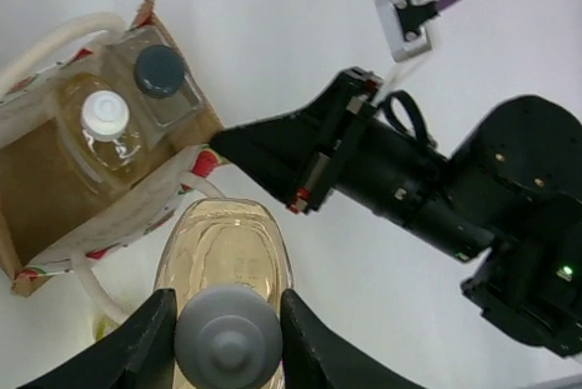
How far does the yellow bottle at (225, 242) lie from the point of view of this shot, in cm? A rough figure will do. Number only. 17
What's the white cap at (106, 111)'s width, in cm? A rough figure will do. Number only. 3
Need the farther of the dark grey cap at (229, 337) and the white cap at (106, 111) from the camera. white cap
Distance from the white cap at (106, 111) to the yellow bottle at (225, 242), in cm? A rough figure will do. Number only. 18
